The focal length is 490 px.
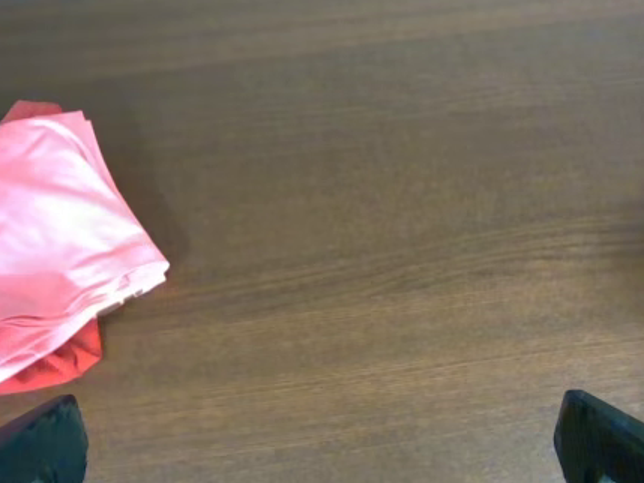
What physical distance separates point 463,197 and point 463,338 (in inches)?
4.94

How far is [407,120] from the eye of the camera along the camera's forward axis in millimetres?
462

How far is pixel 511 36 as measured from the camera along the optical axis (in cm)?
50.9

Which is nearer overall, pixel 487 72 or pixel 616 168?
pixel 616 168

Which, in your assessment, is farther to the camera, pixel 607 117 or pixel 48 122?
pixel 607 117

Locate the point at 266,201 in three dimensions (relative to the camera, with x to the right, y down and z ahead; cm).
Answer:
(-4.8, -3.4, 42.4)

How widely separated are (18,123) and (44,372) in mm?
196

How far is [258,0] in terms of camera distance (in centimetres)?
54.2

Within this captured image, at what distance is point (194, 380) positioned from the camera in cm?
35.7

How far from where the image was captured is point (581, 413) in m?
0.086

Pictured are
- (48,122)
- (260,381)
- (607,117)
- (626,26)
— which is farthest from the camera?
(626,26)

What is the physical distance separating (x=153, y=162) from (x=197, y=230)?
85mm

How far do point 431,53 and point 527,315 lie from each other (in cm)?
28.5

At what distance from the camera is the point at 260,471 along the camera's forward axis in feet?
1.078

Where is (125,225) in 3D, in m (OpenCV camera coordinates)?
(-0.150, -0.012, 0.372)

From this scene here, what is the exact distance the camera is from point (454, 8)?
20.91 inches

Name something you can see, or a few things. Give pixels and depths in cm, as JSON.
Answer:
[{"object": "red garment", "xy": [53, 362], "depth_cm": 34.4}]

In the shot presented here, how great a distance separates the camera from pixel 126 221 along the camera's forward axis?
37.4 centimetres
